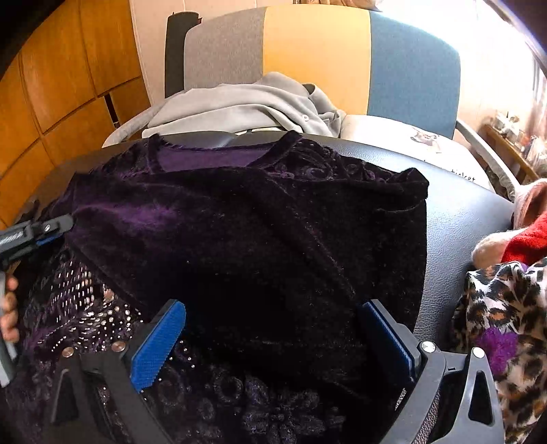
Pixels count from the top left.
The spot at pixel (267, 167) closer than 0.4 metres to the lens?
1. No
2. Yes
2
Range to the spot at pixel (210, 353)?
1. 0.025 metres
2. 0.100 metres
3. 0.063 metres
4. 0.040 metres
2
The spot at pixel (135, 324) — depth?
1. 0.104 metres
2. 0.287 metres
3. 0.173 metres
1
